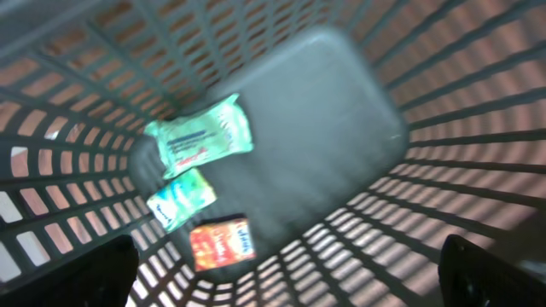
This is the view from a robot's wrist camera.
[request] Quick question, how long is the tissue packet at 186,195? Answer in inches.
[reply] 2.9
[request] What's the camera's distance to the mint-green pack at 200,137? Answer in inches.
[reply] 13.9
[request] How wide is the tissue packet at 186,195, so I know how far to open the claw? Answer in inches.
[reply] 1.9
